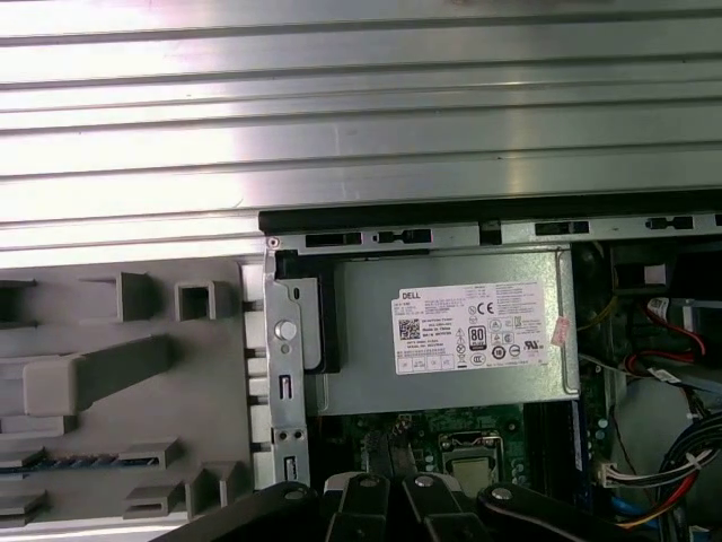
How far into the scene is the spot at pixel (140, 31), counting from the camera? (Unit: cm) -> 38.1
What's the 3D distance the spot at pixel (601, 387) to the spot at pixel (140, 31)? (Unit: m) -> 0.494
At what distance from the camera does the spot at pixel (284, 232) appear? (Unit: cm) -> 21.4
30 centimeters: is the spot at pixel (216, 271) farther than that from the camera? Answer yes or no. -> Yes.
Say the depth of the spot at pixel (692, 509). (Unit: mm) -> 382
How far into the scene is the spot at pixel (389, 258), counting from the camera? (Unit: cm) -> 22.5
